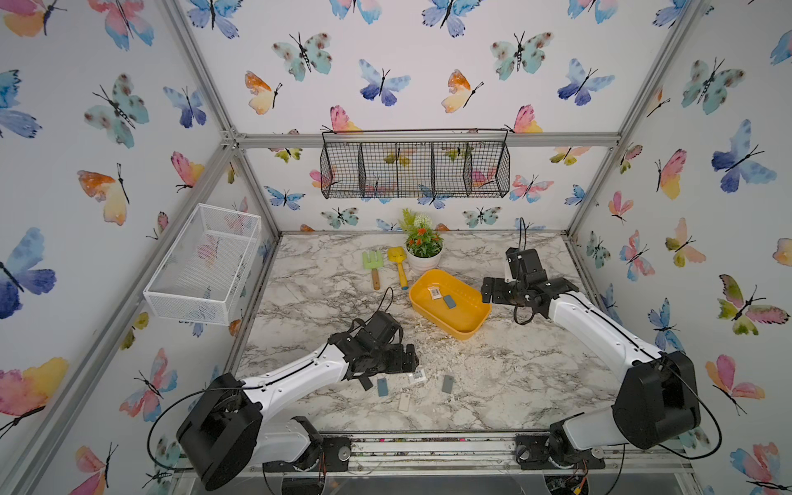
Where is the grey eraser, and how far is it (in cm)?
(447, 387), 86.1 cm
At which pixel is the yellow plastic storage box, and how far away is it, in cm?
(472, 308), 100.2 cm
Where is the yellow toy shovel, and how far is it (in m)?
(398, 254), 1.135 m
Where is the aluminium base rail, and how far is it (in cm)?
(376, 454), 76.6 cm
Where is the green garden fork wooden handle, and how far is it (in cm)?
(373, 261), 114.6 cm
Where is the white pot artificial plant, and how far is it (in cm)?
(424, 254), 101.4 cm
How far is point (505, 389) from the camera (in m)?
0.86
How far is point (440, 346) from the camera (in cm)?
93.6
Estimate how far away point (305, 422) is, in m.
0.68
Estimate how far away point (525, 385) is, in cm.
86.3
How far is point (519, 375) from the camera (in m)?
0.88
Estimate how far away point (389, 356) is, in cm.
73.2
